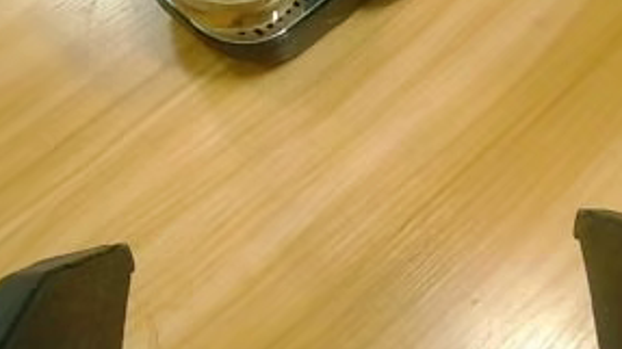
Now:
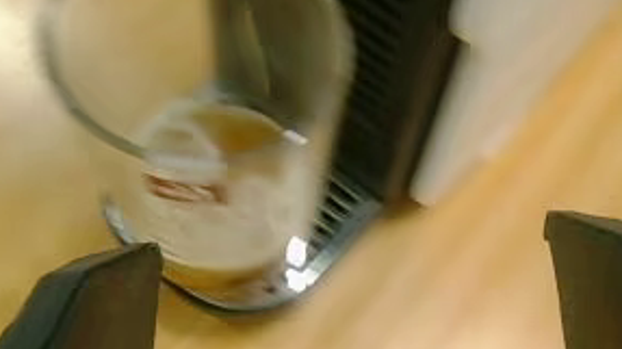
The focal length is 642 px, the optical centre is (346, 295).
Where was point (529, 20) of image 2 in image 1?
out of view
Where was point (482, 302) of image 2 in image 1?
[434, 72]
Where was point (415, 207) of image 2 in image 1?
out of view
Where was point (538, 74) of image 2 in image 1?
out of view
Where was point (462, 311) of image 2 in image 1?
[417, 76]
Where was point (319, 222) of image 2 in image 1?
out of view
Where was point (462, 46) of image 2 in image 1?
out of view
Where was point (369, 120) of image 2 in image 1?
out of view
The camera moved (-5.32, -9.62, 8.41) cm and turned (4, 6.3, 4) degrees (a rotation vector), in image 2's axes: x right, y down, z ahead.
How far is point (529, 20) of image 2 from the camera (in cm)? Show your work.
In image 1: out of view, so can't triangulate
Depth: about 18.9 cm
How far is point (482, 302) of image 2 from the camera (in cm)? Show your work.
In image 1: (434, 72)
Lens distortion: small
Without the rotation = (434, 72) rotated by (-4, -6.3, -4) degrees = (348, 120)
Disparity in y = 120 - 302 = -182 px
Pixels from centre = 120 - 295 = -175 px
Depth = (focal length * move down - pixels from centre * move ahead) / disparity = (642 * (-9.62) - (-175) * 8.41) / (-182) = (-6176.04 - (-1471.75)) / (-182) = -4704.29 / (-182) = 25.8 cm
